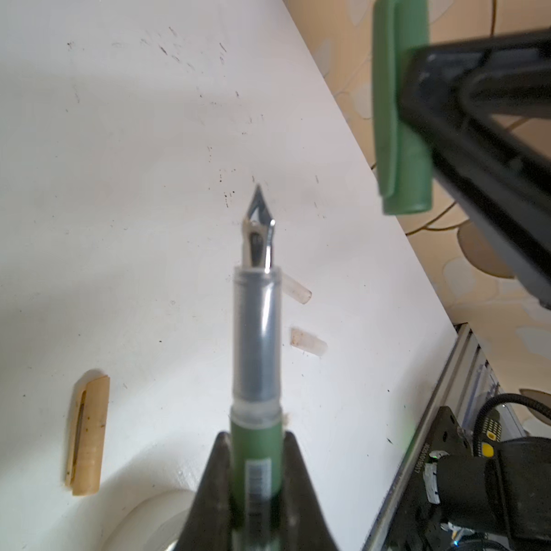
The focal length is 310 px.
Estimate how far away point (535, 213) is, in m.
0.072
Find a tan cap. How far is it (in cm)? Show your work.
Pixel: (87, 432)
Edge pixels: (70, 433), (104, 437)
Size in pixels = √((104 - 70)² + (437 - 433)²) = 34 px
True size ≈ 2.0 cm
Distance = focal length · true size / size in pixels = 310 · 2.0 / 34 = 18.2 cm
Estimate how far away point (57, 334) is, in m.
0.187
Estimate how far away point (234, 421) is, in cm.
7.1
